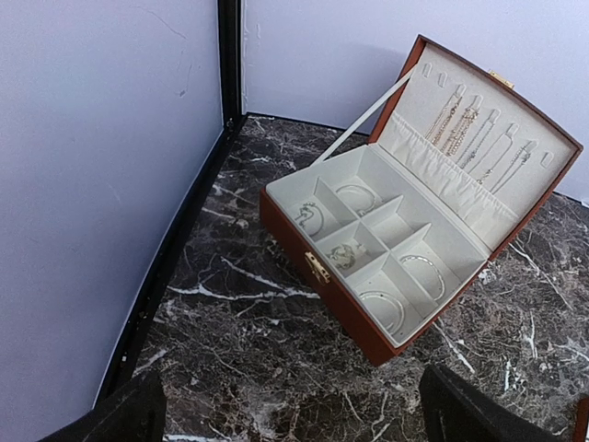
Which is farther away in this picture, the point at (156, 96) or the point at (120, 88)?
point at (156, 96)

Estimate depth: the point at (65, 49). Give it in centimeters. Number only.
17.0

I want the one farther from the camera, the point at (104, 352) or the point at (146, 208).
point at (146, 208)

